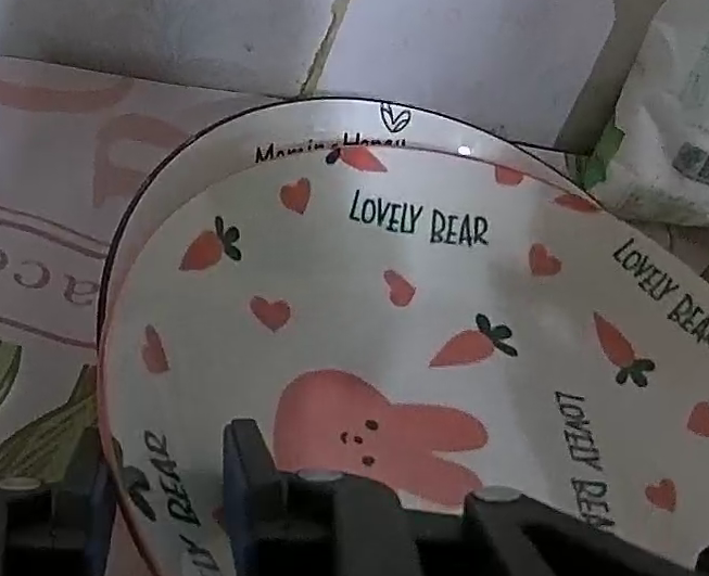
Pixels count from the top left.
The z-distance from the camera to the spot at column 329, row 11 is 0.29 m.
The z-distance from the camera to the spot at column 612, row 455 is 0.23 m.
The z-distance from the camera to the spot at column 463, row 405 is 0.22 m.
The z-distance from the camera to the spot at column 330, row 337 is 0.22 m.
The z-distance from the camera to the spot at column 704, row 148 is 0.32 m.
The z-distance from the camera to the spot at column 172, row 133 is 0.27 m.
